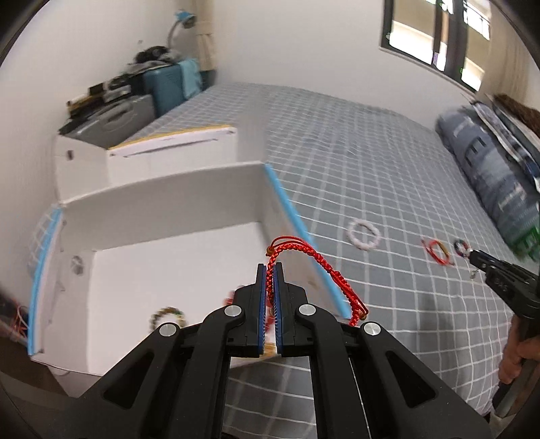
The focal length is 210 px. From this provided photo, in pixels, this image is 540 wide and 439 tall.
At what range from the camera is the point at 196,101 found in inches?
35.14

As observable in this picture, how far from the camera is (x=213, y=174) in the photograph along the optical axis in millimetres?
270

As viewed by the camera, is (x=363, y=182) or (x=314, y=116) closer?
(x=363, y=182)

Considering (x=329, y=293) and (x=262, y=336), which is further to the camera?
(x=329, y=293)

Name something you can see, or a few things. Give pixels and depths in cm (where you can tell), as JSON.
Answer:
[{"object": "red braided cord bracelet", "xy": [319, 258]}, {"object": "open white box", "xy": [162, 257], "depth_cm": 29.8}]

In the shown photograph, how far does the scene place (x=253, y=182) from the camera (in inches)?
11.83

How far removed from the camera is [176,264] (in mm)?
293

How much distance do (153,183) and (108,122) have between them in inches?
26.97

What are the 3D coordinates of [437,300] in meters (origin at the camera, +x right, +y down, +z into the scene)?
(0.303, 0.141, 0.259)

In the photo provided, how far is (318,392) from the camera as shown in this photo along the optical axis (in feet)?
0.138

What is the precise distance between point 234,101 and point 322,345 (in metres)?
1.075

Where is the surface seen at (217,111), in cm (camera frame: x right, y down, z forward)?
(-22.6, -49.0, 81.7)

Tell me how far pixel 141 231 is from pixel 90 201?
0.102 metres

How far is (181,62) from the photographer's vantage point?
821 millimetres

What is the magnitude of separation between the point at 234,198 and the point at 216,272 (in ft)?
0.375

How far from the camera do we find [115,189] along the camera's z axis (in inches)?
8.93

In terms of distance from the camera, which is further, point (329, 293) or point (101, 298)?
point (101, 298)

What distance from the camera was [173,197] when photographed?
274 mm
